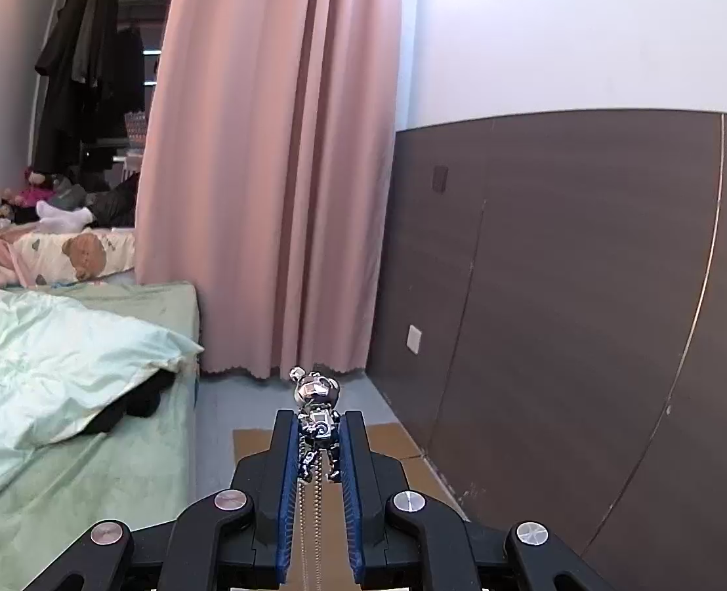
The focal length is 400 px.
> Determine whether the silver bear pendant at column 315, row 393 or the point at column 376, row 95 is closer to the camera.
the silver bear pendant at column 315, row 393
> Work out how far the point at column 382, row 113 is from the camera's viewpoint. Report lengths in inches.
approx. 62.0 in
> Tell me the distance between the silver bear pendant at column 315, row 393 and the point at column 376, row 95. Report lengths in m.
approx. 1.638 m
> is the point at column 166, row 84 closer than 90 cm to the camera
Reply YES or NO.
NO
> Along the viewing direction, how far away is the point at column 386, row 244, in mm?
approx. 1804 mm
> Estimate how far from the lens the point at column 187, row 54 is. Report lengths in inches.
approx. 50.2 in
